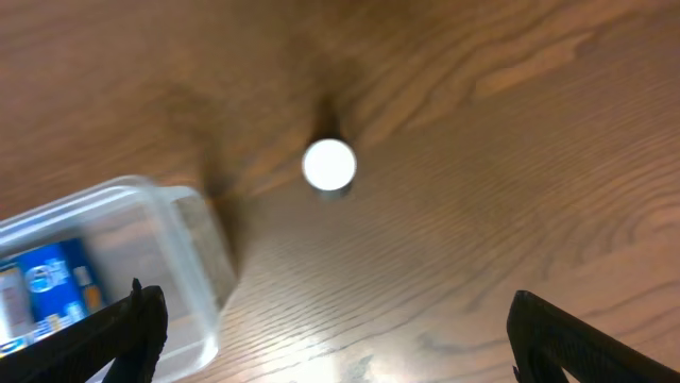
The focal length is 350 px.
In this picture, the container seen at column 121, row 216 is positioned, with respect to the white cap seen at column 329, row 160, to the left.
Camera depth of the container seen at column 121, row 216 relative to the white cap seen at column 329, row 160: farther.
